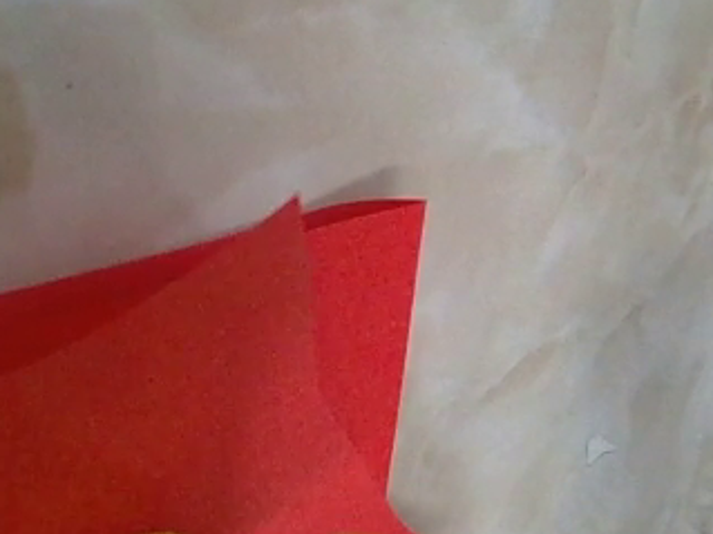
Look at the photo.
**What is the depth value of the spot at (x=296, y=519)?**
4.1 in

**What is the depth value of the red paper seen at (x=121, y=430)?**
3.1 in

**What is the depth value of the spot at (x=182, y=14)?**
2.9 in

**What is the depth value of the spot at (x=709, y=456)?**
10.1 in

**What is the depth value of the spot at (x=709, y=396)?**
9.4 in

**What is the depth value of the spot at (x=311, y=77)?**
3.5 in

